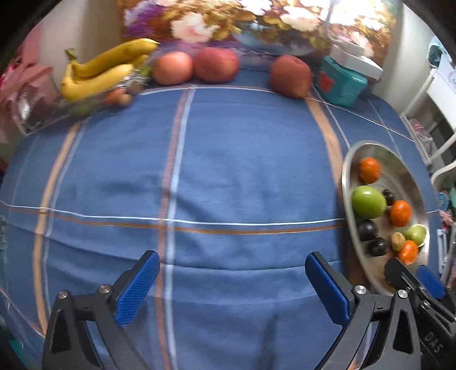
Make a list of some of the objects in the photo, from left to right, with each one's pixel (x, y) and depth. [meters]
1. small brown fruit: [124, 100], 0.212 m
2. red apple: [175, 67], 0.214 m
3. red apple: [211, 65], 0.216 m
4. red apple: [289, 76], 0.211 m
5. teal plastic container: [339, 84], 0.221 m
6. green apple: [368, 202], 0.156 m

